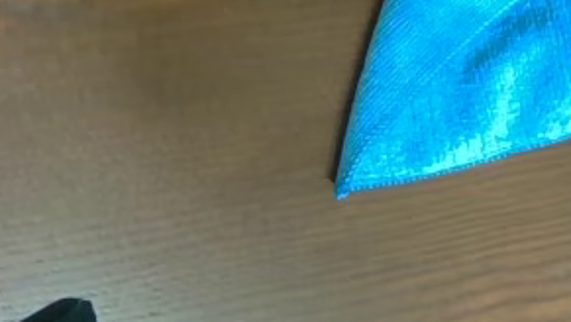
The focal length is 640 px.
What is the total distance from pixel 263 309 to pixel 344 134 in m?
0.080

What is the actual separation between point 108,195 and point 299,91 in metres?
0.086

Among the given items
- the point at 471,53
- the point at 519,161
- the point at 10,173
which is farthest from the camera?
the point at 519,161

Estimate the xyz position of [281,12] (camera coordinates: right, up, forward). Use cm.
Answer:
(-0.1, 6.3, 26.9)

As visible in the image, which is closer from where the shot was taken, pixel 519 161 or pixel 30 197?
pixel 30 197

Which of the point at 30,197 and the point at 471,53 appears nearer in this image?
the point at 30,197

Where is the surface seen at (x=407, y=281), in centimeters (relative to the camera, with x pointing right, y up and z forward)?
(5.4, -5.3, 28.2)

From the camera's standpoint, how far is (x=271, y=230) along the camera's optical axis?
0.270 m

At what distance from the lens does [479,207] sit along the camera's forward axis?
0.289m

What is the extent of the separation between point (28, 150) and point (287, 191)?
0.331 ft

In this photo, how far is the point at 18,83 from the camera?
9.84 inches

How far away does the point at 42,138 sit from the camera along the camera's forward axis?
0.827ft

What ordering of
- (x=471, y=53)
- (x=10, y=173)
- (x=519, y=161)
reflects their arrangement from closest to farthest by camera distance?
(x=10, y=173) < (x=471, y=53) < (x=519, y=161)

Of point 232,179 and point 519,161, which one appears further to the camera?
point 519,161

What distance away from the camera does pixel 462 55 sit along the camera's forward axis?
0.271 metres

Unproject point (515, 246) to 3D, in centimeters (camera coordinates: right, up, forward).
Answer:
(10.8, -4.0, 29.3)

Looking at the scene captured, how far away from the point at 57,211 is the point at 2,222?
1.9cm

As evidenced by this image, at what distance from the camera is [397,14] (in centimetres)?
26.5

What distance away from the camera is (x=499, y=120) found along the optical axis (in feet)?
0.898

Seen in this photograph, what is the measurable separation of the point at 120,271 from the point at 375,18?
0.149 meters

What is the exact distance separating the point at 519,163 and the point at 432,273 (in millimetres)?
66

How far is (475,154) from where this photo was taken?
0.274 meters

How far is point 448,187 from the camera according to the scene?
28.5cm
